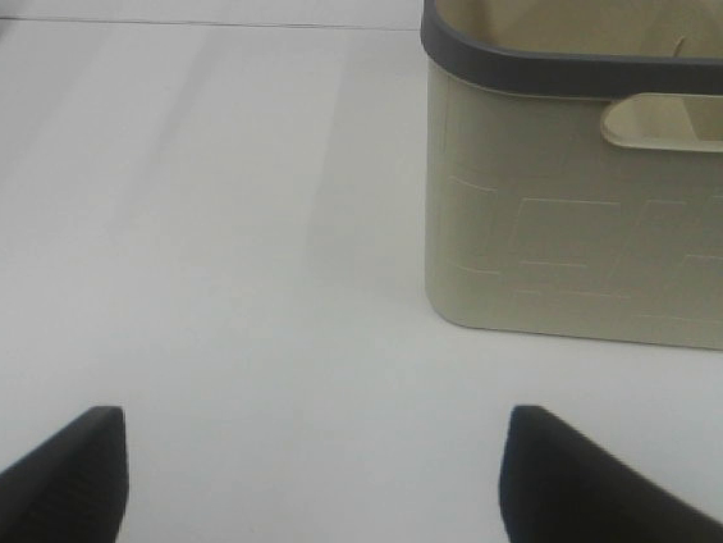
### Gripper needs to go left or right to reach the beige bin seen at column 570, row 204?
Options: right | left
right

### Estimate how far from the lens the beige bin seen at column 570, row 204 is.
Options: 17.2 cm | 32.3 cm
32.3 cm

